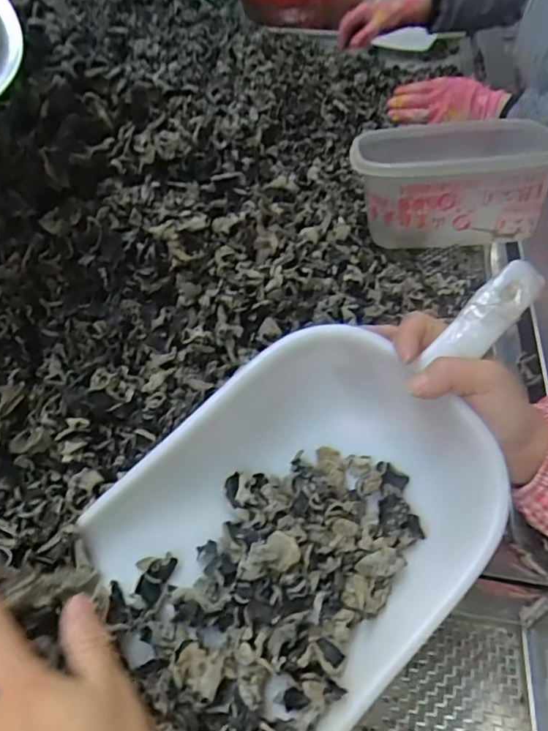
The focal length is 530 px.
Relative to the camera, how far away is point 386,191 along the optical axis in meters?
0.519

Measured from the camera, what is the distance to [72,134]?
40.5 cm

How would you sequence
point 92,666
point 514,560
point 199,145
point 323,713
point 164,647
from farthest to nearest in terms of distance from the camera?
1. point 199,145
2. point 514,560
3. point 164,647
4. point 323,713
5. point 92,666

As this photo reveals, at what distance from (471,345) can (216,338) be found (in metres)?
0.196

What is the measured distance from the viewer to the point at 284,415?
0.356 m

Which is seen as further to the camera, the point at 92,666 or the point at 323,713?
the point at 323,713

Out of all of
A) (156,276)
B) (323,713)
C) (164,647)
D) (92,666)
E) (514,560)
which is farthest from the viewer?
(156,276)

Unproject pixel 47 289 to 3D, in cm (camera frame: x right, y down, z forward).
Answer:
(-17.0, -5.7, 40.1)

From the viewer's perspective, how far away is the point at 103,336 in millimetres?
395

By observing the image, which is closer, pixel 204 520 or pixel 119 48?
pixel 204 520

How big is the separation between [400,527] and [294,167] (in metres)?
0.432

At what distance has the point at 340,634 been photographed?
296mm

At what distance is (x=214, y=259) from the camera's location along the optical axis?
42.8cm

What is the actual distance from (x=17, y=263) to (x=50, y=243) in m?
0.028

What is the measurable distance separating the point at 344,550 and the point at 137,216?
285mm

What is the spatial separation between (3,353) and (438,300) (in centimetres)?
38.9

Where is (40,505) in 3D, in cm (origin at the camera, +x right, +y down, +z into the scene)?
(-14.4, 8.7, 33.5)

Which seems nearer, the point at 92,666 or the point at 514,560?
the point at 92,666

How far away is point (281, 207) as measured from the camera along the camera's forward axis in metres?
0.473

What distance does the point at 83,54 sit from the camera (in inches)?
16.12

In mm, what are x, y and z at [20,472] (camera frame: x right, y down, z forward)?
(-166, 70, 354)

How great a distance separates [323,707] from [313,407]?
0.551ft

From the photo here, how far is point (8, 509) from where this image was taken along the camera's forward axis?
0.341 meters
